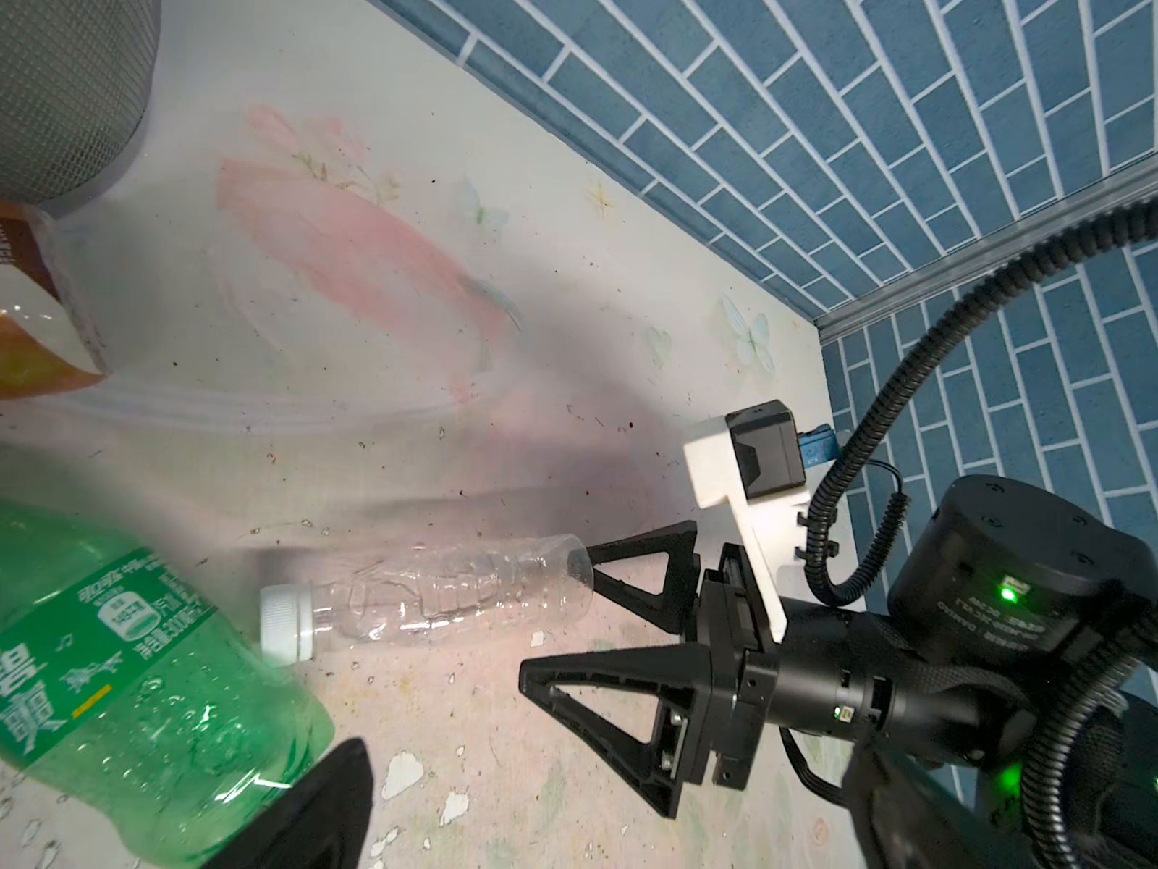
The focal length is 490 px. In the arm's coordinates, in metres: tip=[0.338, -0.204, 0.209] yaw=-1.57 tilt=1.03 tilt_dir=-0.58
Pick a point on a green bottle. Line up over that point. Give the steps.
Green bottle: at (93, 671)
Going straight down, the gripper lands at: (315, 701)
Offset right in the image ≈ -0.078 m
Offset up in the image ≈ 0.015 m
Image right, in the arm's axes = (cos(yaw), sin(yaw)) = (cos(-1.57), sin(-1.57)) = (0.001, -1.000)
Image up, in the arm's axes = (-sin(yaw), cos(yaw)) = (1.000, 0.001)
Move = offset right × image right + offset up × image up = -0.078 × (0.001, -1.000) + 0.015 × (1.000, 0.001) = (0.015, 0.078) m
Target = tip + move = (0.338, -0.204) + (0.015, 0.078) = (0.353, -0.126) m
Length of the move = √(0.015² + 0.078²) = 0.079 m
Lined up before the move (within 0.02 m)? 0.079 ≥ 0.02, so no
